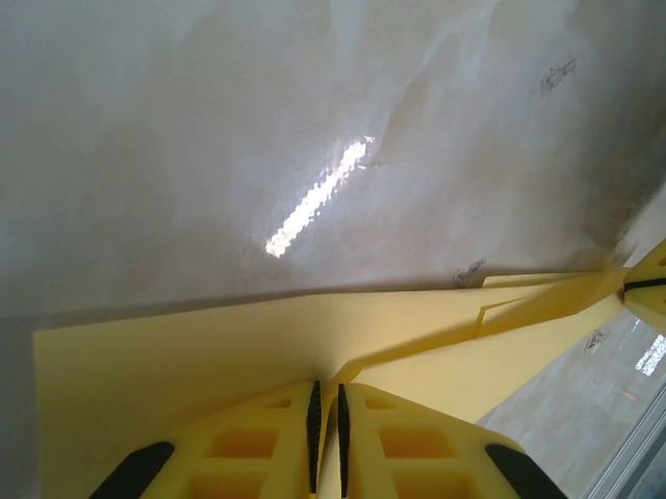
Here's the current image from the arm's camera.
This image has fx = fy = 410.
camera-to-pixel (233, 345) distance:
77 millimeters
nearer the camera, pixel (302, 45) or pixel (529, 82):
pixel (302, 45)
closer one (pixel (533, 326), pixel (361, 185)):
pixel (361, 185)
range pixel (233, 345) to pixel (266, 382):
12 millimeters
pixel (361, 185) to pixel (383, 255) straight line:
18 millimeters
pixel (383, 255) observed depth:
91 millimeters
